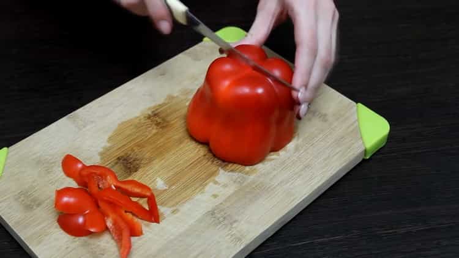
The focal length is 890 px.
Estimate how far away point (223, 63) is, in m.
0.70
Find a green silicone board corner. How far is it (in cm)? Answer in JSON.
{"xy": [371, 129], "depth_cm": 73.7}
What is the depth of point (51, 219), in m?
0.66
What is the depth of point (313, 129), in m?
0.74
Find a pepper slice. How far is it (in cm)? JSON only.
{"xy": [125, 203], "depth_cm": 66.0}
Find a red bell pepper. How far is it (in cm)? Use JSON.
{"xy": [243, 108], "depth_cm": 69.1}
